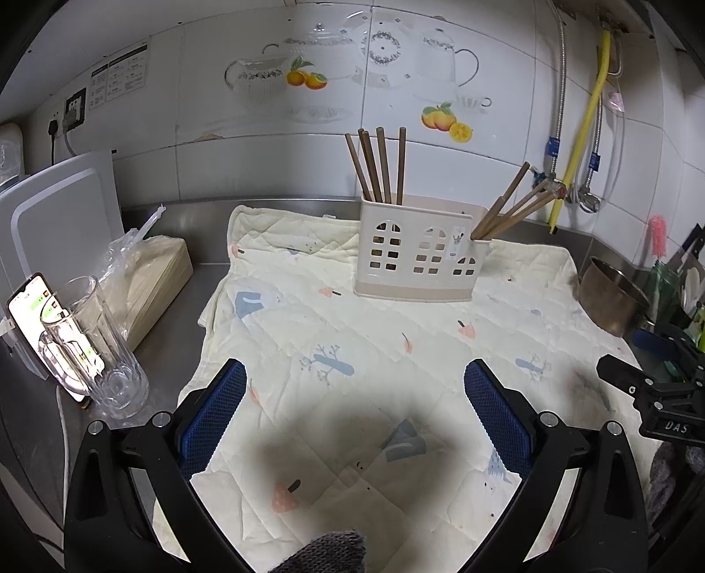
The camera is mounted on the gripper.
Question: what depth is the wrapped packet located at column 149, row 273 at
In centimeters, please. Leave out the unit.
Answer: 31.7

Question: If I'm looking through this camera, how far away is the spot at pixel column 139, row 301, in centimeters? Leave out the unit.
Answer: 27.9

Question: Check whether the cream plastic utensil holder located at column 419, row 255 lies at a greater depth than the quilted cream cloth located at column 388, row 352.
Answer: Yes

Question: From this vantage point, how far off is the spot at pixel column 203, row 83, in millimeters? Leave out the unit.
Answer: 310

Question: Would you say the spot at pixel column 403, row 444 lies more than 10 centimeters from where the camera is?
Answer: Yes

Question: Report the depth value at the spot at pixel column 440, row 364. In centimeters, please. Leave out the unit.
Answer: 30.2

